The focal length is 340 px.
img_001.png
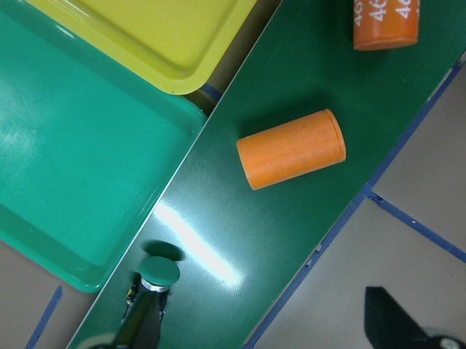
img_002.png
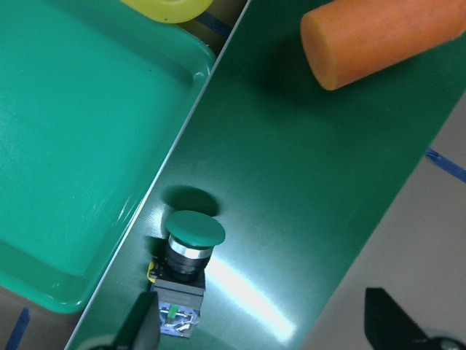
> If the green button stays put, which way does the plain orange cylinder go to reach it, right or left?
Left
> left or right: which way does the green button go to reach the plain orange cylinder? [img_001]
Right
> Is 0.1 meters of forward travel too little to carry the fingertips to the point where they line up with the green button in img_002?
No
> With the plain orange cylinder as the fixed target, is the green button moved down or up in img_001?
Up
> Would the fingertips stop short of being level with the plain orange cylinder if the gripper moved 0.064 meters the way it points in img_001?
Yes
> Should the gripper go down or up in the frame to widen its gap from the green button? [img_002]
Down
